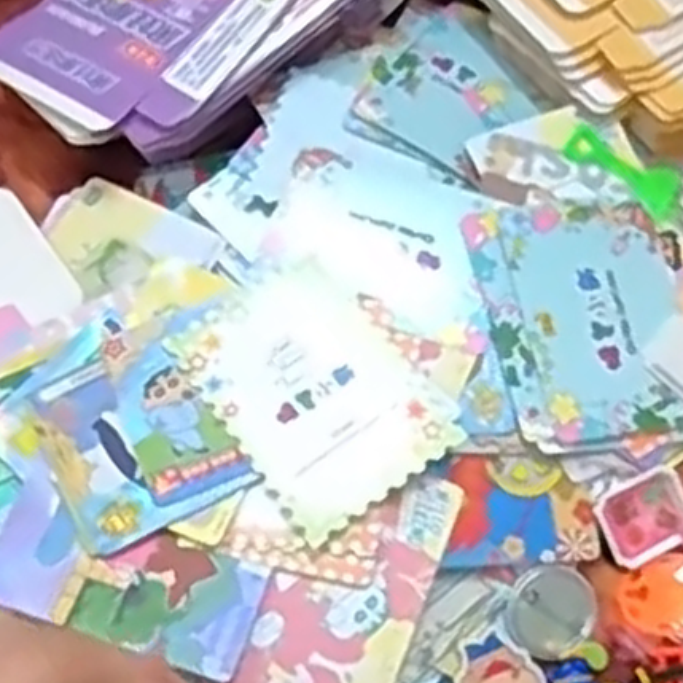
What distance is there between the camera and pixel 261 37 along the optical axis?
16.66 inches

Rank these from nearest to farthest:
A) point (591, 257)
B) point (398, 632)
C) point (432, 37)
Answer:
point (398, 632) < point (591, 257) < point (432, 37)

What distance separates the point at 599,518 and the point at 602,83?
0.545 ft

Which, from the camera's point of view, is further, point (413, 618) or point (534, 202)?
point (534, 202)

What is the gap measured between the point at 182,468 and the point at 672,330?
18.1cm

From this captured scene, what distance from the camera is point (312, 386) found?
38.1 centimetres

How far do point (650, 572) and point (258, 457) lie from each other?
0.14 meters

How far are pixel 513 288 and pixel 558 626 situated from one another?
11.6cm

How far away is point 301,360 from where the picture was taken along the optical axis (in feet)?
1.26

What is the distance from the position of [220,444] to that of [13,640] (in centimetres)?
10.1

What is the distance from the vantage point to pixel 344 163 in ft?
1.38

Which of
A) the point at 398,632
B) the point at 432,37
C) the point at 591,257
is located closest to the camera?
the point at 398,632

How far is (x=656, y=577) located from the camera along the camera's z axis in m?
0.38

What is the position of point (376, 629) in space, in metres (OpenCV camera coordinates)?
(0.011, 0.091, 0.358)

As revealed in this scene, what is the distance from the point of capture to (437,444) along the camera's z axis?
0.37 metres

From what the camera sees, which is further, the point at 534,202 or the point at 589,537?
the point at 534,202

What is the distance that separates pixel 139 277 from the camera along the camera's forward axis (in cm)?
39.9

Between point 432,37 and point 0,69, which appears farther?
point 432,37

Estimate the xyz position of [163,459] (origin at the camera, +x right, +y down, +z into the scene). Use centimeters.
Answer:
(-5.8, 3.9, 37.2)

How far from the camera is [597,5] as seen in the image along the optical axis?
17.23 inches

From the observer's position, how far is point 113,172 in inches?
17.29

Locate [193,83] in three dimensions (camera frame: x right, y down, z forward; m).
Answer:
(-0.054, -0.094, 0.417)

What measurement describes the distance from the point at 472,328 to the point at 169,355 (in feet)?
0.34
